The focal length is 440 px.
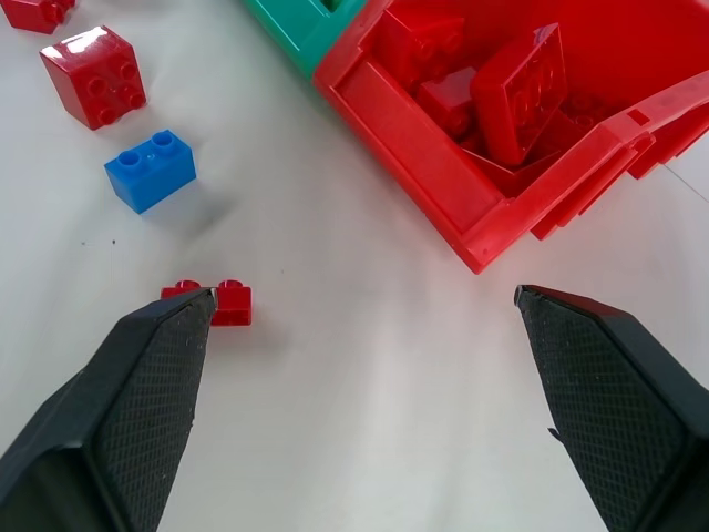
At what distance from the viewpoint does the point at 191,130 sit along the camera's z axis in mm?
227

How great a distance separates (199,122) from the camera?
231 mm

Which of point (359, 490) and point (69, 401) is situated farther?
point (359, 490)

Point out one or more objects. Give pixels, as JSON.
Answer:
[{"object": "small red brick", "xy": [222, 302]}]

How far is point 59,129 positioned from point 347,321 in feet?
0.560

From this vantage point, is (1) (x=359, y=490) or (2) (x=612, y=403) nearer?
(2) (x=612, y=403)

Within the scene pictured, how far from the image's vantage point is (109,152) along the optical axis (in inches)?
8.40

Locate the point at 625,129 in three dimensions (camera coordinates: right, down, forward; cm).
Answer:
(9.9, -4.8, 15.6)

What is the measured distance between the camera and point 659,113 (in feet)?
0.542

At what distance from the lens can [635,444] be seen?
6.4 cm

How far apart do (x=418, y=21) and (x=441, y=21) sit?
11 millimetres

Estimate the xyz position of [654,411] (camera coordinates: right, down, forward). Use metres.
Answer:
(0.042, 0.020, 0.060)

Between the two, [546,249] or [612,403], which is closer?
[612,403]

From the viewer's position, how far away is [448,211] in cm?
18.1

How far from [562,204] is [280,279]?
121 millimetres

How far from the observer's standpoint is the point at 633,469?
64 mm

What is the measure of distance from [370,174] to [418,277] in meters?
0.063

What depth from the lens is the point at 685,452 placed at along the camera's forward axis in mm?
57
